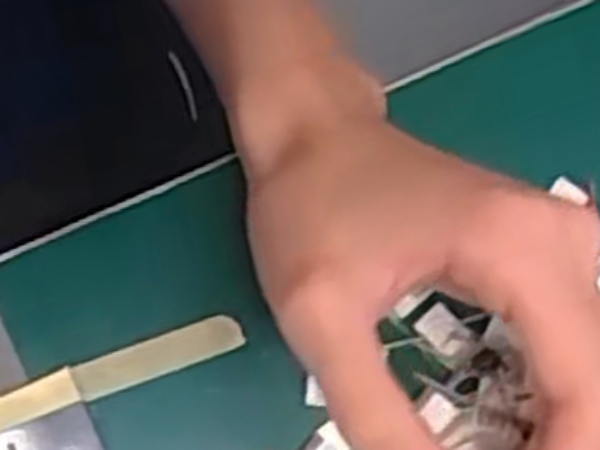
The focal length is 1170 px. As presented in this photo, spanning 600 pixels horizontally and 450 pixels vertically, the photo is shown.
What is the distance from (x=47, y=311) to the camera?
36.3 cm

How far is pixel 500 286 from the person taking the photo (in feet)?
0.952

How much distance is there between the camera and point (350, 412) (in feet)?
0.963

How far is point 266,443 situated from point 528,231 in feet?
0.378

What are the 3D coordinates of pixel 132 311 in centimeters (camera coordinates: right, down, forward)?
(-5.4, 2.8, 37.1)

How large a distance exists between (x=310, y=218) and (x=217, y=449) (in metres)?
0.091

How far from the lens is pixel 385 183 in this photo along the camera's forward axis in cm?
31.5

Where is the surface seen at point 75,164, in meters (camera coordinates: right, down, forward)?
(-0.095, -0.026, 0.489)

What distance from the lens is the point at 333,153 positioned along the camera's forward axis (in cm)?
33.0

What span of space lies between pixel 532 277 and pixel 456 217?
2.4cm

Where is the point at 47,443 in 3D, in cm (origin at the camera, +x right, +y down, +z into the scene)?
(-7.5, 6.5, 34.2)

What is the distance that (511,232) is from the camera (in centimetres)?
29.2

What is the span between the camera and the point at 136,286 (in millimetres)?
374

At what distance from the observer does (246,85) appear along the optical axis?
352mm

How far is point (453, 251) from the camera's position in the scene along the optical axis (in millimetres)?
294
